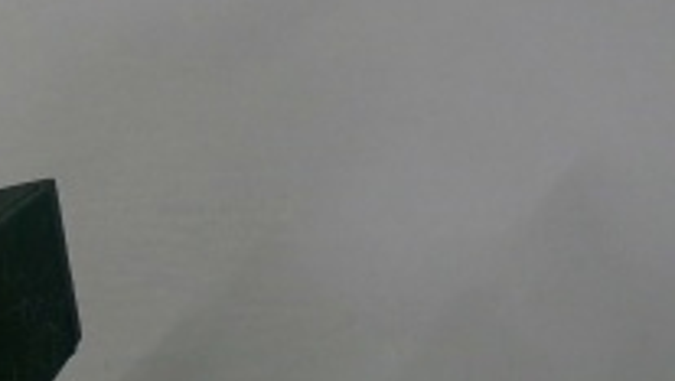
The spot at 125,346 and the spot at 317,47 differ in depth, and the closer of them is the spot at 125,346.
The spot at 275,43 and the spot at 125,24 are 3.3 centimetres apart.
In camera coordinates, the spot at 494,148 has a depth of 14.2 centimetres.
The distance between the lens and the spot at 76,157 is 14.2 centimetres.
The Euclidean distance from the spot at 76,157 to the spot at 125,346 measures 4.0 centimetres.
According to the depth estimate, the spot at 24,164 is 14.1 centimetres from the camera.
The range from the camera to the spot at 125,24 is 15.7 centimetres.
